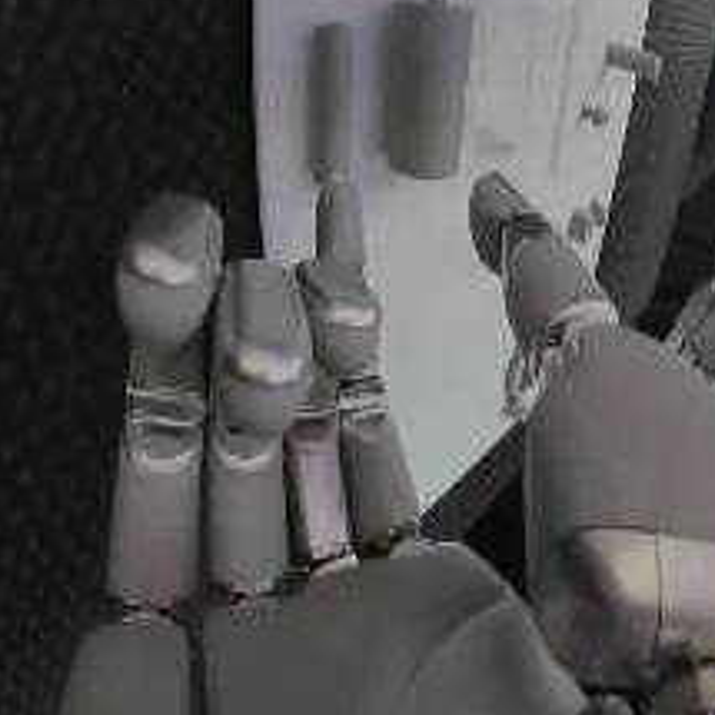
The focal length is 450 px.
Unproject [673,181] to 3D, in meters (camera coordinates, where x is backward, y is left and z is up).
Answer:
(-0.567, -0.502, 0.219)

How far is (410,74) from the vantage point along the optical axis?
0.159m

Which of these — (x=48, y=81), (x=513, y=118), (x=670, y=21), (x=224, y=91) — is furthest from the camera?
(x=670, y=21)

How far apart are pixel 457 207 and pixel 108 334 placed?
7.25 inches

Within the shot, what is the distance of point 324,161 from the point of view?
0.164 meters

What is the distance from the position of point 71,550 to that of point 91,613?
0.039m

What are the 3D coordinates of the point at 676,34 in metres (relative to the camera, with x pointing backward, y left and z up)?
(-0.375, -0.371, 0.302)

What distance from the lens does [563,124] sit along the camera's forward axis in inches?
10.73

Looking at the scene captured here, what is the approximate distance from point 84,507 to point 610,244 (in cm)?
51.8

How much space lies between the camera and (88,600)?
19.0 centimetres

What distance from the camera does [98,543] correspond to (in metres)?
0.184

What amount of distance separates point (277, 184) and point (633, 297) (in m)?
0.667

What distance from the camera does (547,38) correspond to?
227 mm

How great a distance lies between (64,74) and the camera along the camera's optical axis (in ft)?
0.358

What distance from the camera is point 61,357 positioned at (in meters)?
0.144

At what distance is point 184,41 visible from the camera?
5.00 inches

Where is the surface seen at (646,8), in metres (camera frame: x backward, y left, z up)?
(-0.298, -0.262, 0.257)

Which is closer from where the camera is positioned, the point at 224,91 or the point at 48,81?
the point at 48,81

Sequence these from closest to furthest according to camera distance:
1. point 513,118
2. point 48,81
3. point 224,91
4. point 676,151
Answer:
1. point 48,81
2. point 224,91
3. point 513,118
4. point 676,151

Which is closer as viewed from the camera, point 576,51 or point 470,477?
point 576,51

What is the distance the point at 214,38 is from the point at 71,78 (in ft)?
0.159

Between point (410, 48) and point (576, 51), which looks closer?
point (410, 48)
